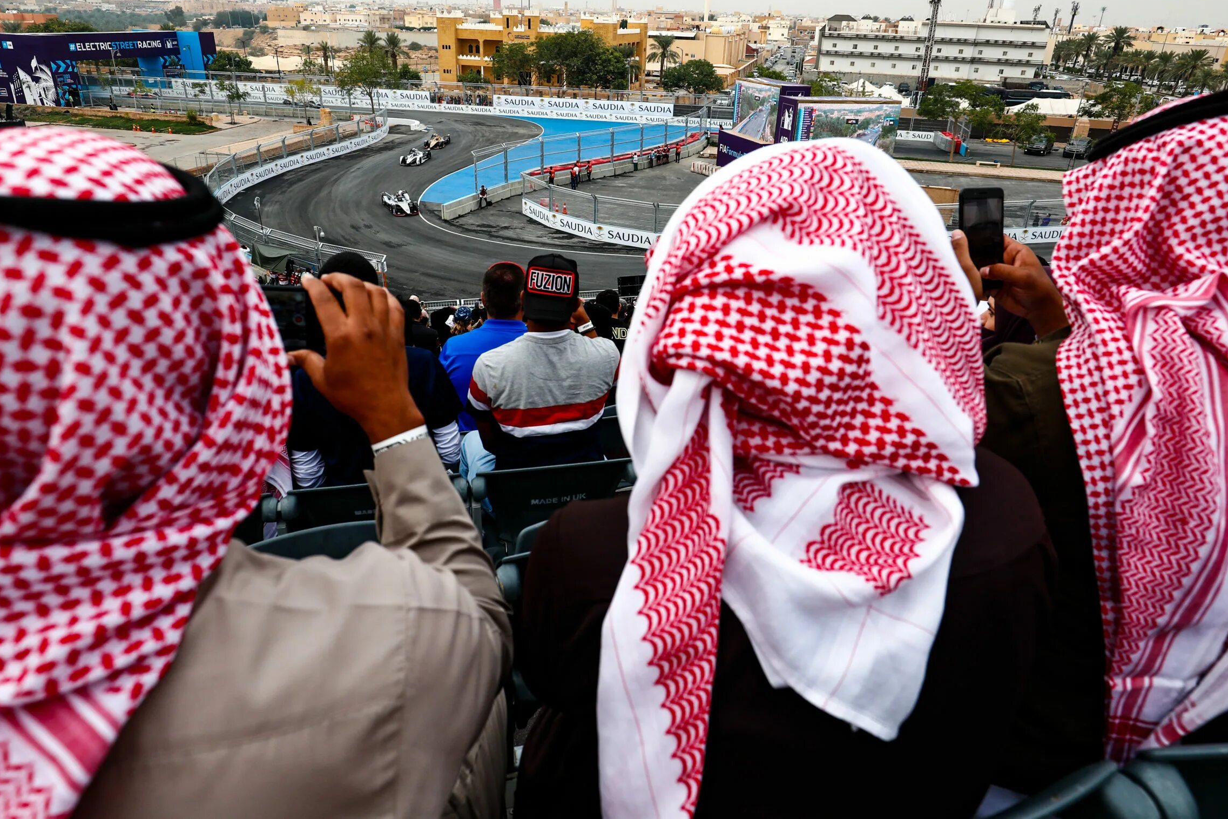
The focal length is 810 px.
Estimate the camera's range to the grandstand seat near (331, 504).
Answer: 6.4 feet, roughly.
